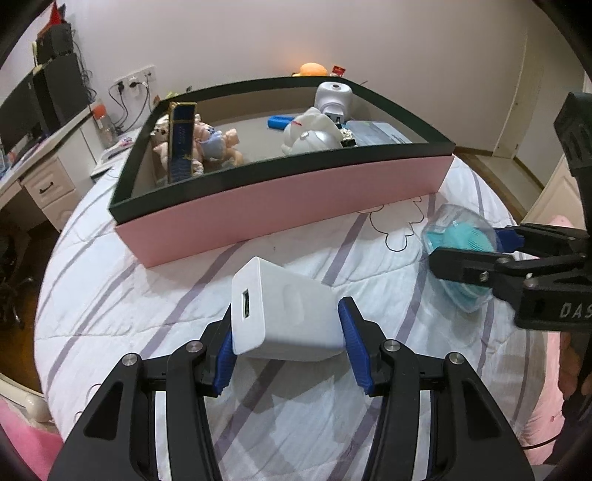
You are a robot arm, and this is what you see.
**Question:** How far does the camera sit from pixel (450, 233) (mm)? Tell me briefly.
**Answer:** It's 116 mm away.

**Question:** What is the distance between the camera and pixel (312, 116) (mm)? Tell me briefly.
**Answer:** The depth is 175 mm.

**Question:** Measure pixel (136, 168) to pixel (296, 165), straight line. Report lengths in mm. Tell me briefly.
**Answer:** About 133 mm.

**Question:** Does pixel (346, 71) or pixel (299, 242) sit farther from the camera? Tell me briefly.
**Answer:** Pixel (346, 71) is more distant.

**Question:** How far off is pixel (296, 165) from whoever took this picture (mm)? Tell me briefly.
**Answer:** Roughly 128 mm.

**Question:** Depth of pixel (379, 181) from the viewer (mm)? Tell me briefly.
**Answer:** About 159 mm.

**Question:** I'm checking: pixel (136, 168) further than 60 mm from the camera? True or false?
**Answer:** True.

